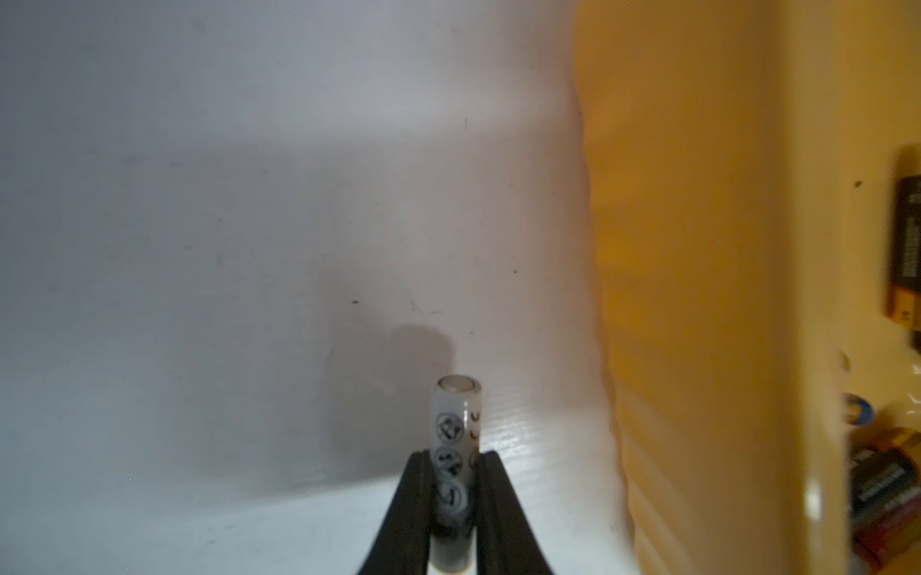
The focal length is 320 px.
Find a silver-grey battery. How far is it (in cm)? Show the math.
Location: (458, 392)
Opposite edges: (434, 473), (475, 474)
Apparent size = sqrt((475 - 434)^2 + (474 - 473)^2) = 41 px
Physical size: about 1.1 cm
Depth = focal length * physical size / apparent size = 320 * 1.1 / 41 = 8.6 cm
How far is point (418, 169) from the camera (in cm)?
9.0
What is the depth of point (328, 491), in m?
0.100
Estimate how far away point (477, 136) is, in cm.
9.1
